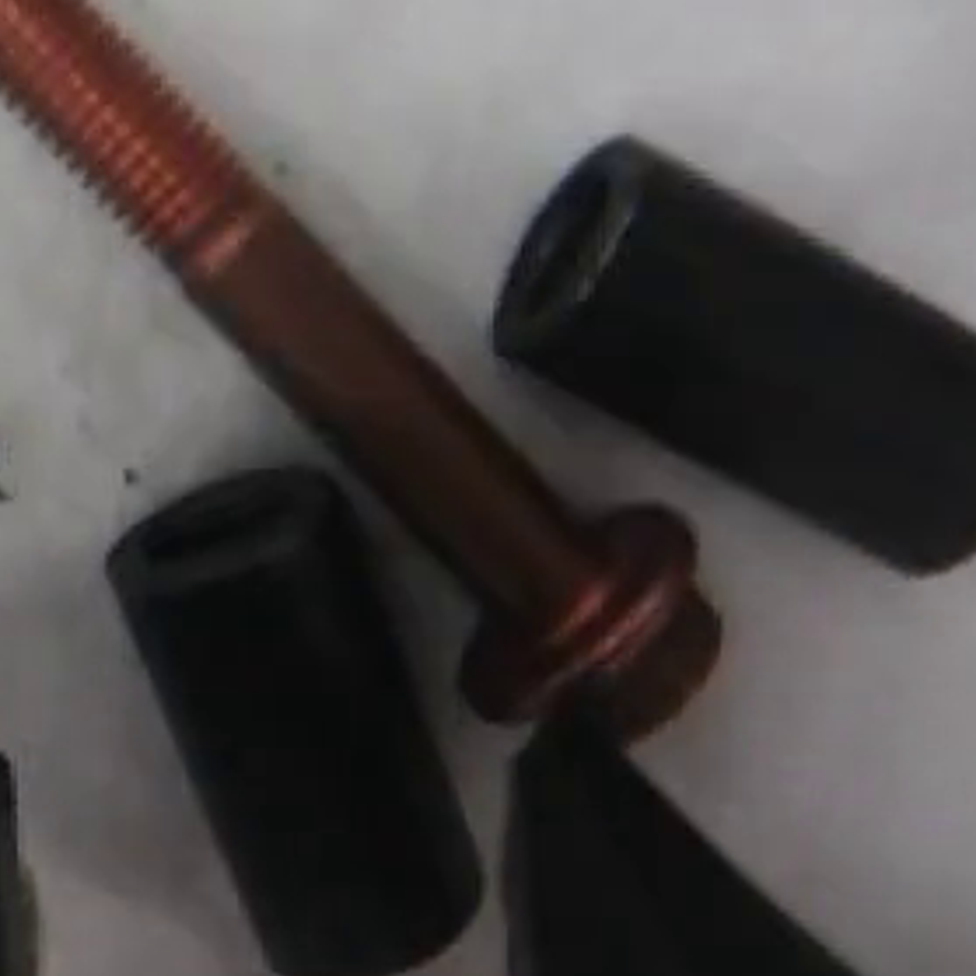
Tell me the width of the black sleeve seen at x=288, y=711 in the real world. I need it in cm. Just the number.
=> 1.6
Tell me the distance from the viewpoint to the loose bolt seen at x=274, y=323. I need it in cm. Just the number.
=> 10.6
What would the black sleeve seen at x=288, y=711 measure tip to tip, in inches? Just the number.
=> 1.3
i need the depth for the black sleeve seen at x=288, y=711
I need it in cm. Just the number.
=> 10.7
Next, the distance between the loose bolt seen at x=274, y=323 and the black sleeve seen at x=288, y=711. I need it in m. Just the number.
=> 0.024
